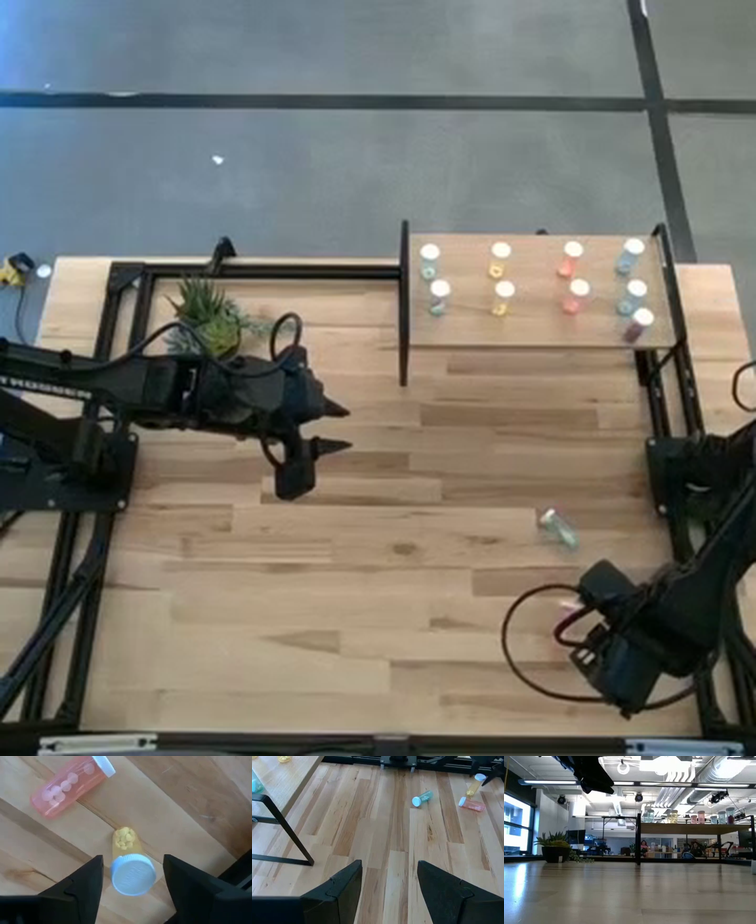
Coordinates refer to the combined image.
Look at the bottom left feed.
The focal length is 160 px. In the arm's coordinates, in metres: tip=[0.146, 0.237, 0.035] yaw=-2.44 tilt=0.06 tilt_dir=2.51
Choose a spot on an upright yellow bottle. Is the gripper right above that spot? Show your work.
Upright yellow bottle: pixel (129, 862)
Going straight down, the gripper lands at: (136, 861)
Gap right in the picture ≈ -0.005 m
Gap up in the picture ≈ 0.007 m
Picture right, in the arm's axes = (cos(yaw), sin(yaw)) = (cos(-2.44), sin(-2.44)) = (-0.764, -0.645)
Picture up, in the arm's axes = (-sin(yaw), cos(yaw)) = (0.645, -0.764)
Move = gap right × picture right + gap up × picture up = -0.005 × (-0.764, -0.645) + 0.007 × (0.645, -0.764) = (0.008, -0.002) m
Goal = tip + move = (0.146, 0.237) + (0.008, -0.002) = (0.154, 0.235) m
Length of the move = √(0.008² + (-0.002)²) = 0.008 m
Lined up (within 0.02 m)? 0.008 < 0.02, so yes
